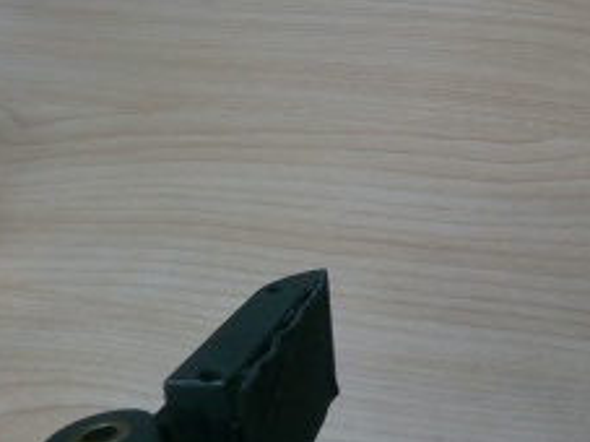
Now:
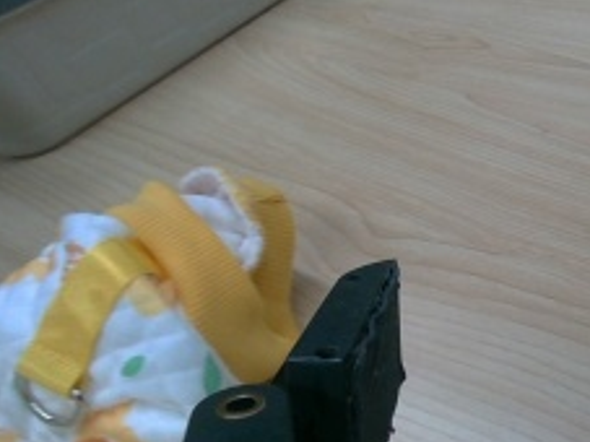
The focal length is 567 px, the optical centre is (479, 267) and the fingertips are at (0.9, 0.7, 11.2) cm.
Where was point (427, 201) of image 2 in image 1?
[82, 85]
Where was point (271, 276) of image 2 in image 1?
out of view
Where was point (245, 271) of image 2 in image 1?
out of view
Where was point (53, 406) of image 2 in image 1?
out of view
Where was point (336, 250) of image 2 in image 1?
out of view
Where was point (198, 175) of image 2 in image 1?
out of view
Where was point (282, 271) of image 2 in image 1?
out of view
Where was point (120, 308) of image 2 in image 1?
out of view
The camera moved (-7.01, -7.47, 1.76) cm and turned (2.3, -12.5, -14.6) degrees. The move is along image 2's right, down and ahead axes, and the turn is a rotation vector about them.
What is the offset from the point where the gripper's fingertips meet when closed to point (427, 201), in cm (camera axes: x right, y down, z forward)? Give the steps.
Same point in image 1: (82, 85)
Lens distortion: small
With the camera's turn undone = (82, 85) rotated by (-2.3, 12.5, 14.6) degrees = (294, 59)
Shift in y = 59 − 201 = -142 px
Pixels from centre = 59 − 267 = -208 px
Depth = (focal length × move down − pixels from centre × move ahead) / shift = (567 × (-7.47) − (-208) × 1.76) / (-142) = (-4235.49 − (-366.08)) / (-142) = -3869.41 / (-142) = 27.2 cm
Right of the camera = (x − centre x) × depth / focal length = (427 − 479) × 27.2 / 567 = -2.5 cm
Down from the camera = (y − centre y) × depth / focal length = (201 − 267) × 27.2 / 567 = -3.2 cm
Offset = (right, down, depth) − fingertips = (-2.5, -3.2, 27.2) − (0.9, 0.7, 11.2) = (-3.4, -3.9, 16.0) cm
If I closed now, would that point be between the fingertips? no
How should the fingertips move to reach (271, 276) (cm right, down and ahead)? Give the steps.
Same point in image 1: out of view, so can't triangulate
Depth by eye ≈ 20.8 cm
Right of the camera = (x − centre x) × depth / focal length = (271 − 479) × 20.8 / 567 = -7.6 cm
Down from the camera = (y − centre y) × depth / focal length = (276 − 267) × 20.8 / 567 = 0.3 cm
Offset = (right, down, depth) − fingertips = (-7.6, 0.3, 20.8) − (0.9, 0.7, 11.2) = (-8.5, -0.4, 9.6) cm
If I closed now, would that point be between the fingertips? no
